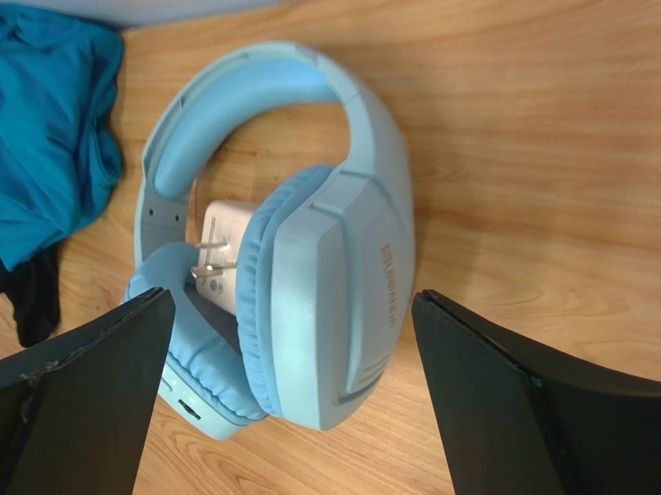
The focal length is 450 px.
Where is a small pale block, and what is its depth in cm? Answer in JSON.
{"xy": [213, 252], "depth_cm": 25.3}
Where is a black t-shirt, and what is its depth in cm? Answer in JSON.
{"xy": [32, 298], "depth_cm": 46.4}
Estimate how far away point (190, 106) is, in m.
0.280
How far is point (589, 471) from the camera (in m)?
0.062
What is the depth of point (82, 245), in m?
0.438
